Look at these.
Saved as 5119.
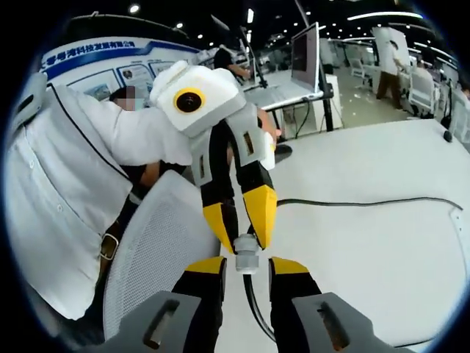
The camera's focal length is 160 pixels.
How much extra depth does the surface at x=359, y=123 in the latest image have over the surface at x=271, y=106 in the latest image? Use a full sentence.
With the surface at x=271, y=106 in the latest image set to zero depth, the surface at x=359, y=123 in the latest image sits at 127.8 centimeters.

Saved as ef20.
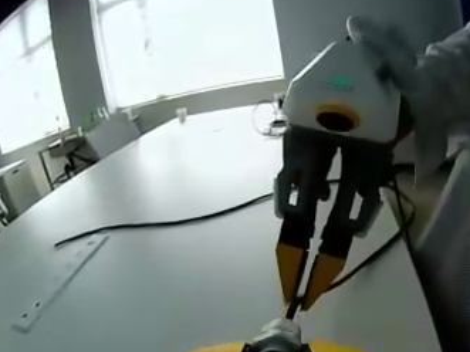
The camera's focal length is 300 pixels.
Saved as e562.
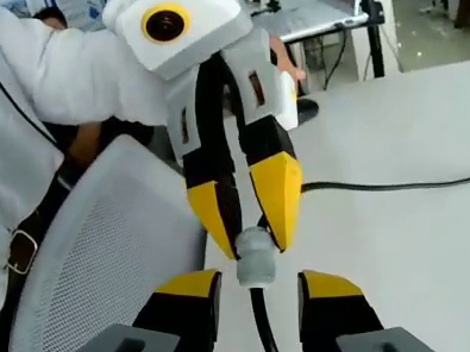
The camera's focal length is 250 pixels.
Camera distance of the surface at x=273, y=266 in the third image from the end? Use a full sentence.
The distance between the camera and the surface at x=273, y=266 in the third image from the end comes out to 9.0 centimeters.

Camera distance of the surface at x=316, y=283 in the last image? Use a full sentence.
The range from the camera to the surface at x=316, y=283 in the last image is 9.2 centimeters.

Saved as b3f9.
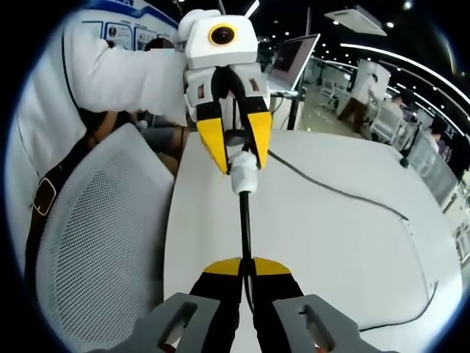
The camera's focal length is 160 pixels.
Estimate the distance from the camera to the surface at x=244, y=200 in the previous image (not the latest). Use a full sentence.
The surface at x=244, y=200 in the previous image (not the latest) appears at a camera distance of 36.4 centimeters.

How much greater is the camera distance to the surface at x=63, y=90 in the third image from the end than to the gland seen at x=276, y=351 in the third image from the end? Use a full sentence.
The additional distance from the camera to the surface at x=63, y=90 in the third image from the end, beyond the gland seen at x=276, y=351 in the third image from the end, is 288.4 centimeters.

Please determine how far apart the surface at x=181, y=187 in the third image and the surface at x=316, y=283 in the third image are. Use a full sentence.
The distance separating the surface at x=181, y=187 in the third image and the surface at x=316, y=283 in the third image is roughly 29.9 centimeters.

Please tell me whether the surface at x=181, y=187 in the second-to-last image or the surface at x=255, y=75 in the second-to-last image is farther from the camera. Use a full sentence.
Of the pair the surface at x=181, y=187 in the second-to-last image and the surface at x=255, y=75 in the second-to-last image, the one farther out is the surface at x=181, y=187 in the second-to-last image.

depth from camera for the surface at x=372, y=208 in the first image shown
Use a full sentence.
The estimated depth of the surface at x=372, y=208 in the first image shown from the camera is 23.0 centimeters.

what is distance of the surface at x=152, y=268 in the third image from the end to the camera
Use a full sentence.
Relative to the camera, the surface at x=152, y=268 in the third image from the end sits at a depth of 46.4 centimeters.

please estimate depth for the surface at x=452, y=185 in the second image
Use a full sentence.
The surface at x=452, y=185 in the second image is at a depth of 30.3 centimeters.

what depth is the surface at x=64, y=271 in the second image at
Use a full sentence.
The z-distance from the camera to the surface at x=64, y=271 in the second image is 50.9 centimeters.

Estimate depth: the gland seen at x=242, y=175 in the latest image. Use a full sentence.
Relative to the camera, the gland seen at x=242, y=175 in the latest image sits at a depth of 11.2 centimeters.

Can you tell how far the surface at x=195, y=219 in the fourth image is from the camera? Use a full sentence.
The surface at x=195, y=219 in the fourth image sits 26.1 centimeters from the camera.

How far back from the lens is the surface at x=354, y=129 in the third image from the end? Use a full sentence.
From where the picture was taken, the surface at x=354, y=129 in the third image from the end is about 17.5 centimeters away.

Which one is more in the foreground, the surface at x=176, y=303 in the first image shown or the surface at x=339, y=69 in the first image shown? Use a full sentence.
Of the surface at x=176, y=303 in the first image shown and the surface at x=339, y=69 in the first image shown, the one in front from the camera's view is the surface at x=176, y=303 in the first image shown.

